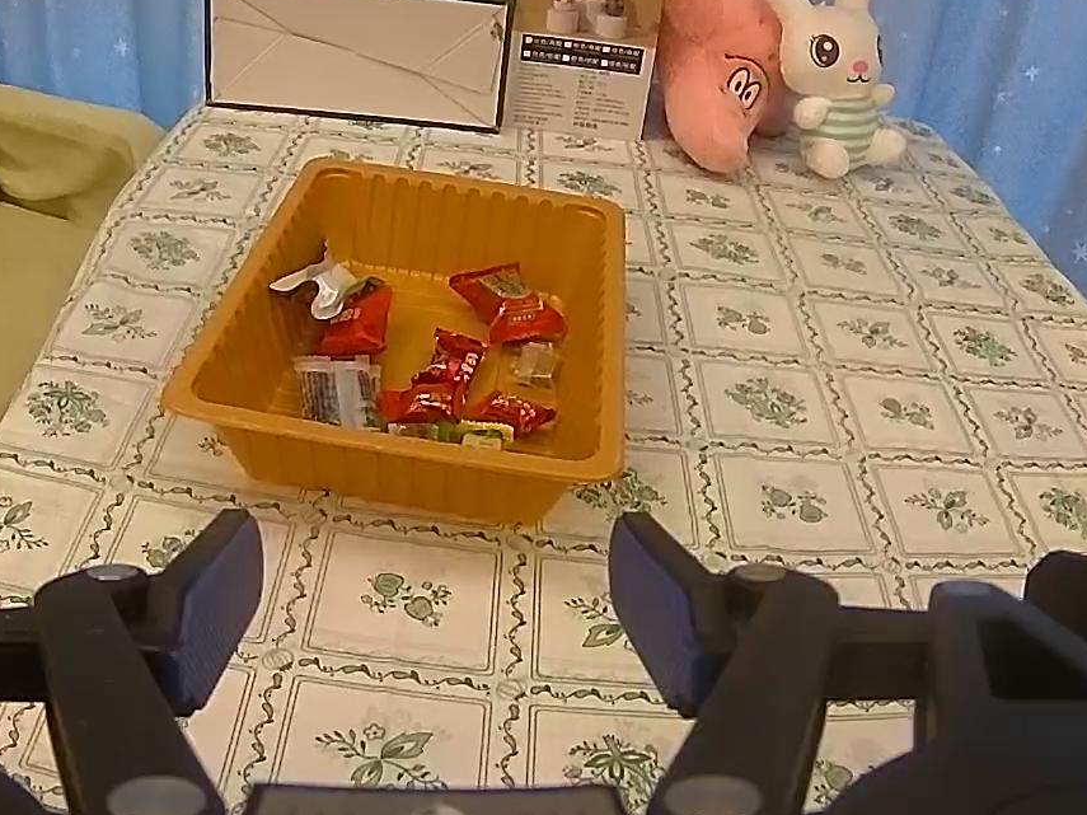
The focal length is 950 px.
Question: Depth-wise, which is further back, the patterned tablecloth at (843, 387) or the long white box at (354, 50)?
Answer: The long white box.

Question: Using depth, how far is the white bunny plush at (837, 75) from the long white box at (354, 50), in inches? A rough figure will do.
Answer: 17 in.

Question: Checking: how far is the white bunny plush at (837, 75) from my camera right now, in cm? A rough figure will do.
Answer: 79 cm.

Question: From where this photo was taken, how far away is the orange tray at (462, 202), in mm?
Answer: 635 mm.

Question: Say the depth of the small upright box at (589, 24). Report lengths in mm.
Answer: 819 mm.

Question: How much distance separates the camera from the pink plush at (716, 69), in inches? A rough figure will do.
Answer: 33 in.

